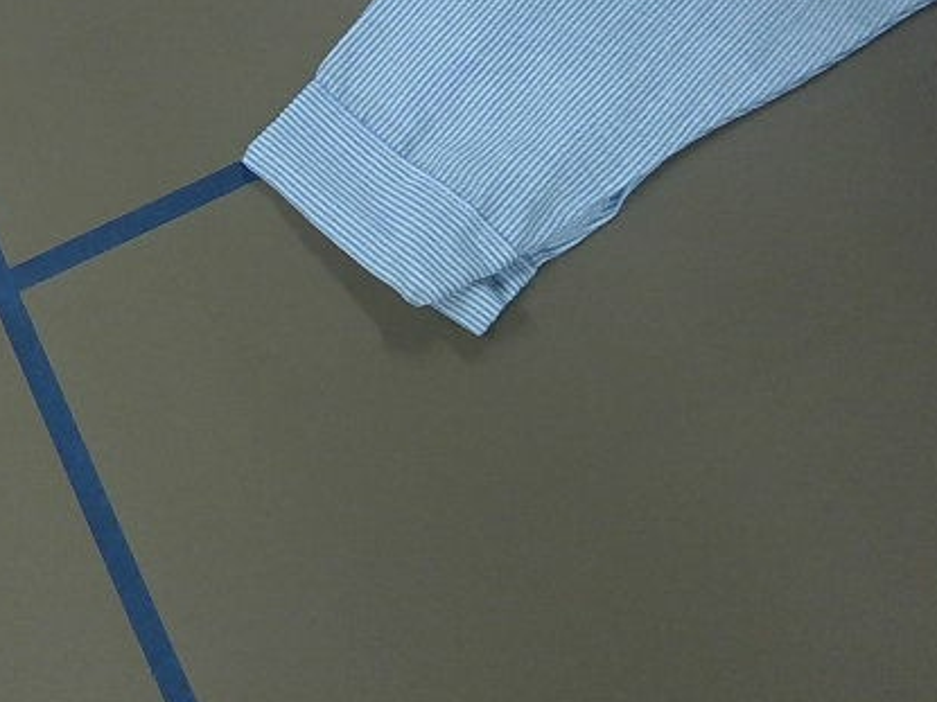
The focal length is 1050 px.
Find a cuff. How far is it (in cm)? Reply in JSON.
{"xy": [387, 213], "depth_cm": 39.9}
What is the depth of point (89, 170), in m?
0.409
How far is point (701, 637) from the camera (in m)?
0.375
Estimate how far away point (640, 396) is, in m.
0.394
